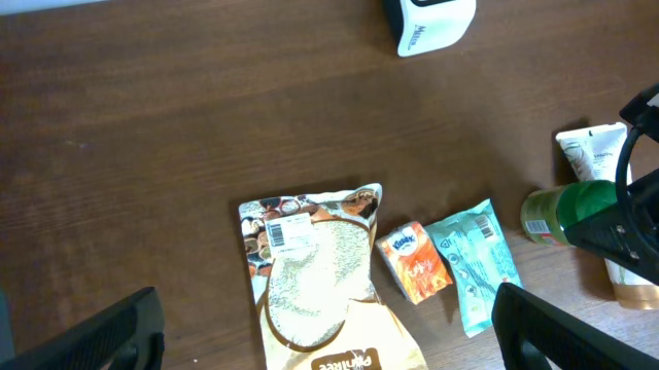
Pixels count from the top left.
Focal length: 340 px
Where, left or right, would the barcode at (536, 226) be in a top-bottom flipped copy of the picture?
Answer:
Right.
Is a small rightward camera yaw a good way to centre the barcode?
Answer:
Yes.
